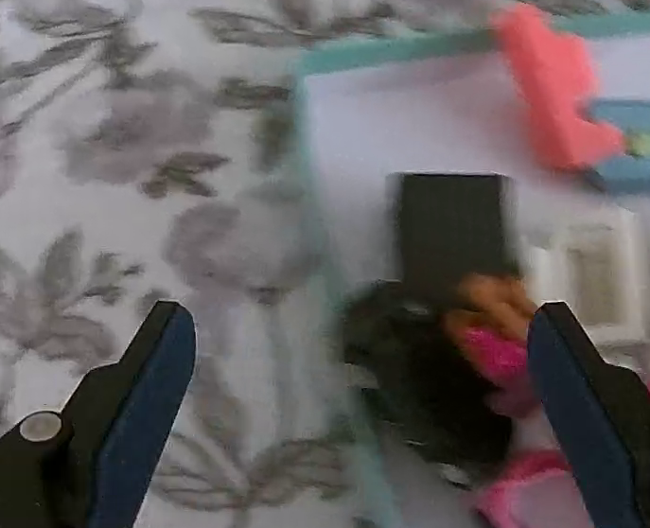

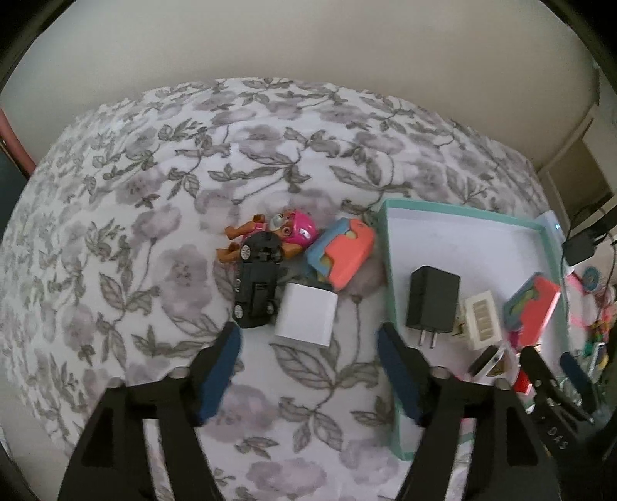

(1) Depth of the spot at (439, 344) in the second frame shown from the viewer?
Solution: Judging by eye, the spot at (439, 344) in the second frame shown is 187 mm from the camera.
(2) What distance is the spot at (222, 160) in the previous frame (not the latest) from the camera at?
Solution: Along the camera's viewing axis, the spot at (222, 160) in the previous frame (not the latest) is 240 mm out.
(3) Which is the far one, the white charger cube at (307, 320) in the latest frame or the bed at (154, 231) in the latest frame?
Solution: Looking at the white charger cube at (307, 320) in the latest frame and the bed at (154, 231) in the latest frame, the one further back is the bed.
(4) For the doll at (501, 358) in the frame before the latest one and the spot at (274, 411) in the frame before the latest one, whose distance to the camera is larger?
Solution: Between the doll at (501, 358) in the frame before the latest one and the spot at (274, 411) in the frame before the latest one, the more distant from the lens is the spot at (274, 411) in the frame before the latest one.
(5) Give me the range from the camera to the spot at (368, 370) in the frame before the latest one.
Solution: The distance between the lens and the spot at (368, 370) in the frame before the latest one is 165 mm.
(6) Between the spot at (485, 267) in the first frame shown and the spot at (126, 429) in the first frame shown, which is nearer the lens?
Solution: Looking at the spot at (126, 429) in the first frame shown and the spot at (485, 267) in the first frame shown, the camera sits closer to the spot at (126, 429) in the first frame shown.
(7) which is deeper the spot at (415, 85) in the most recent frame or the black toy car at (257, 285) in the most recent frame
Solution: Of the spot at (415, 85) in the most recent frame and the black toy car at (257, 285) in the most recent frame, the more remote from the camera is the spot at (415, 85) in the most recent frame.
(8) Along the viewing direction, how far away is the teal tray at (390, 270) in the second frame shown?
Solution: The depth of the teal tray at (390, 270) in the second frame shown is 183 mm.
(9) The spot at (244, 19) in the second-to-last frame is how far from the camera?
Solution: From the lens, the spot at (244, 19) in the second-to-last frame is about 264 mm away.
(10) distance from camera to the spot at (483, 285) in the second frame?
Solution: The z-distance from the camera to the spot at (483, 285) in the second frame is 210 mm.
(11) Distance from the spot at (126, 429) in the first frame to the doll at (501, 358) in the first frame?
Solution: The direct distance between the doll at (501, 358) in the first frame and the spot at (126, 429) in the first frame works out to 108 mm.
